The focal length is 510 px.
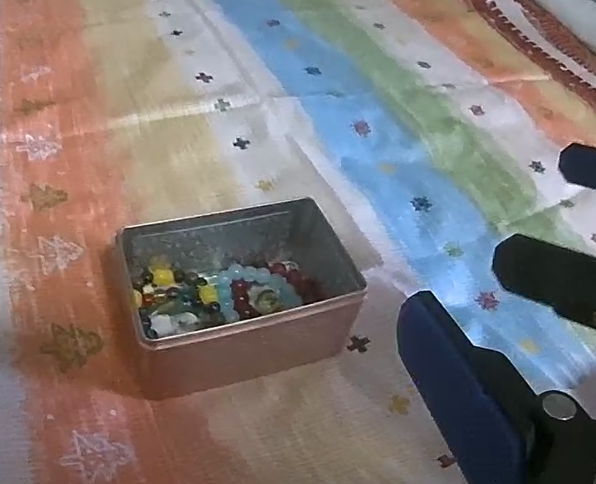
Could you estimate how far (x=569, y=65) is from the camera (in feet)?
2.688

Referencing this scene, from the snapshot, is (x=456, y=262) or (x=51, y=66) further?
(x=51, y=66)

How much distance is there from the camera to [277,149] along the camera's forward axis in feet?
1.606

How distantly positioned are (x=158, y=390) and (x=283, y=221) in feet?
0.485

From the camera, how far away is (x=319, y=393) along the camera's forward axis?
0.330m

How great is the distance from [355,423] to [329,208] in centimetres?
19.6

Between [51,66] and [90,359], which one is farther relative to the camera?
[51,66]

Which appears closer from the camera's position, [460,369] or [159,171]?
[460,369]

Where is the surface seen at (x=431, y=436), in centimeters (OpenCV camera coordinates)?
(9.2, 12.9, 31.4)

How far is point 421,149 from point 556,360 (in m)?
0.270

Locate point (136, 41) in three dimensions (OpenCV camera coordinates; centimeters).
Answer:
(-19.5, -24.5, 57.0)

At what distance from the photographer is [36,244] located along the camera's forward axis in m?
0.354

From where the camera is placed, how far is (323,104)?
55.4cm

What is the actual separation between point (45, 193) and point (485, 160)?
18.09 inches

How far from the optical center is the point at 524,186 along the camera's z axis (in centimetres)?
53.4

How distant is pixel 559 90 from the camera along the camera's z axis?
0.732 m

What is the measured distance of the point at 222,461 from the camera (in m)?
0.284

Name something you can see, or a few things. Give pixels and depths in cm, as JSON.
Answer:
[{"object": "striped cloth", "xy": [49, 73], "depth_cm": 49.8}, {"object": "beaded jewelry", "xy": [224, 290], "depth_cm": 35.9}]
